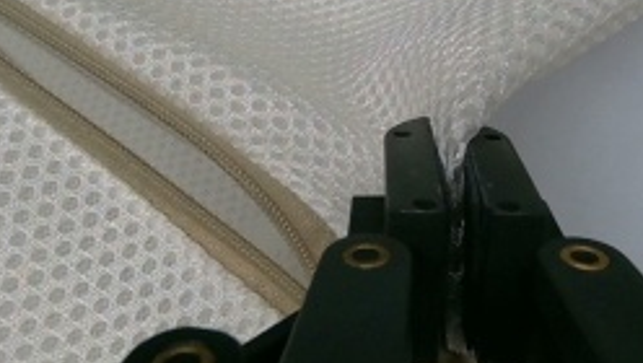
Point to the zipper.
(105, 149)

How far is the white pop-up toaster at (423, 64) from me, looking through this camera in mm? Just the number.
not in frame

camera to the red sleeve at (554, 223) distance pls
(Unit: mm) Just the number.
no red sleeve in view

